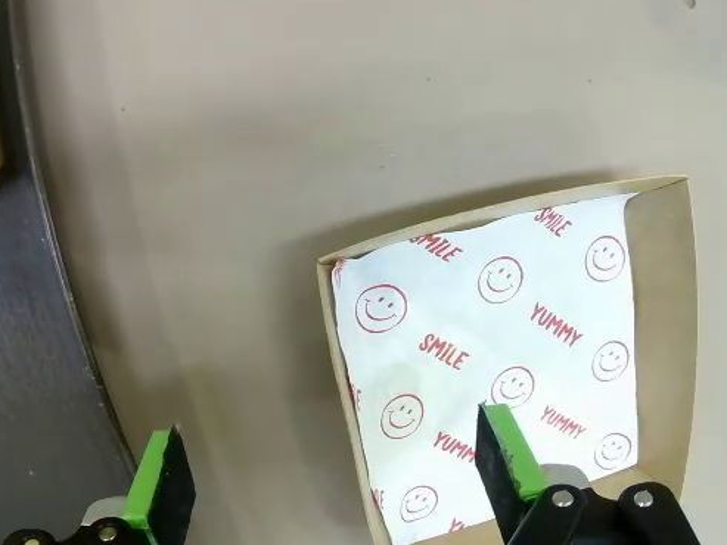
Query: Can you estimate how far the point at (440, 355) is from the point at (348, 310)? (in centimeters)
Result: Around 3.9cm
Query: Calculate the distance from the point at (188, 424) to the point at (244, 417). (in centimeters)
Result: Around 2.2cm
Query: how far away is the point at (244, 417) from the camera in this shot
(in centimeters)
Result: Around 18.9cm
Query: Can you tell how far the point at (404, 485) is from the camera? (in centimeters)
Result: Around 20.2cm
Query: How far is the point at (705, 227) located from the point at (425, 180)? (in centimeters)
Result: Around 13.0cm
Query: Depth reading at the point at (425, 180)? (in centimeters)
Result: Around 17.9cm
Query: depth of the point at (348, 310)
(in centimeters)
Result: Around 18.4cm
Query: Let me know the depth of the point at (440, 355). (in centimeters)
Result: Around 19.3cm
